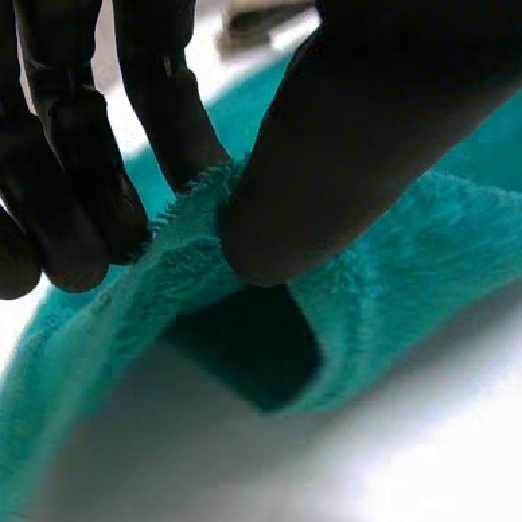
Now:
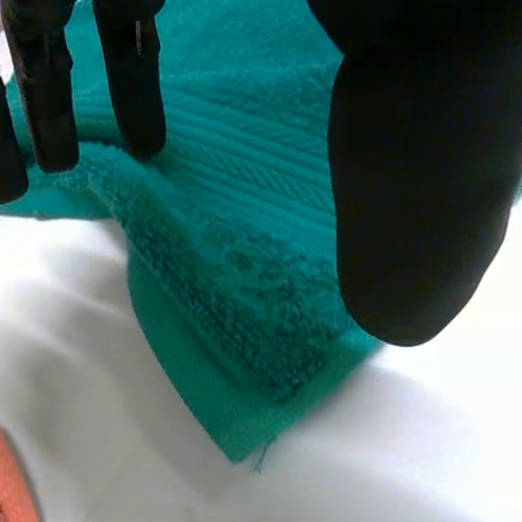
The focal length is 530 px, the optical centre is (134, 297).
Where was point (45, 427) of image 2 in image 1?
out of view
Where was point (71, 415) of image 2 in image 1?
out of view
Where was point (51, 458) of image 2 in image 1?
out of view
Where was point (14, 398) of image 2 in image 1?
out of view
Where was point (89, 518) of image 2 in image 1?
out of view
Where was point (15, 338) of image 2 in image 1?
out of view
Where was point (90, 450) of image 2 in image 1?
out of view
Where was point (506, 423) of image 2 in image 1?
out of view
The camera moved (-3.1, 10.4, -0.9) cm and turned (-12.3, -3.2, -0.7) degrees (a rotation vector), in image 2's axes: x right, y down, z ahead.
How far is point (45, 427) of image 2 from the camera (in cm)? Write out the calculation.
In image 1: out of view, so can't triangulate
Estimated depth ≈ 18.1 cm
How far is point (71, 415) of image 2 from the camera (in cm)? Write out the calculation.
In image 1: out of view, so can't triangulate
Estimated depth ≈ 17.8 cm
